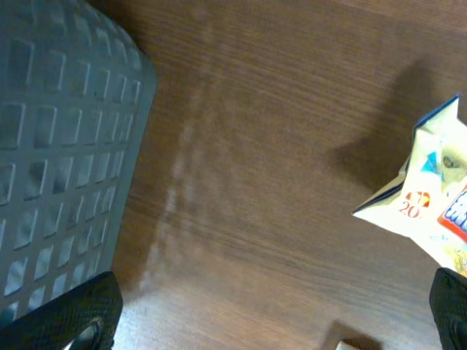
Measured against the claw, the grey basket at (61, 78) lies left.
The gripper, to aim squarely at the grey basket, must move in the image up.
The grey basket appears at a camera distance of 8.0 inches.
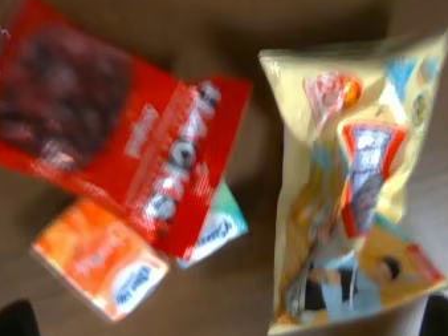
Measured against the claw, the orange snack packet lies left.
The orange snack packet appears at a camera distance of 10.9 inches.
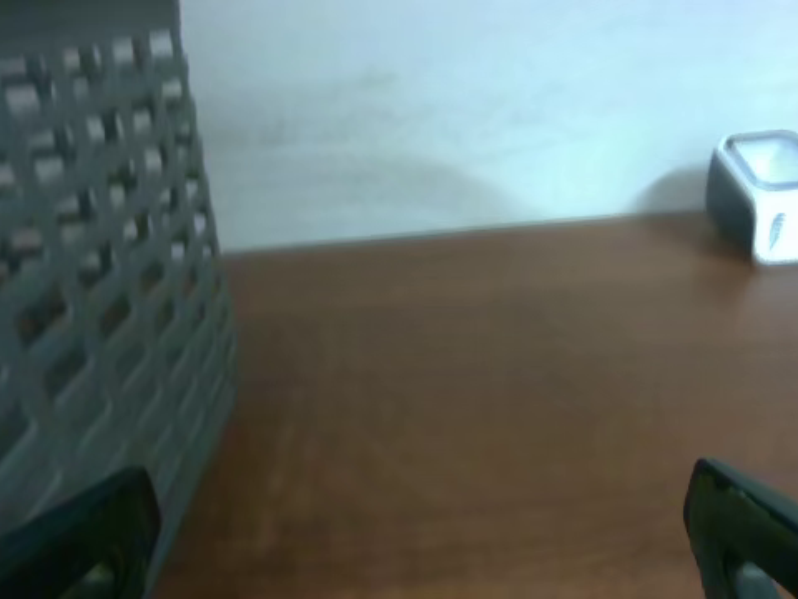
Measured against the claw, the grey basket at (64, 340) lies left.
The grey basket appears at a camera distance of 7.3 inches.
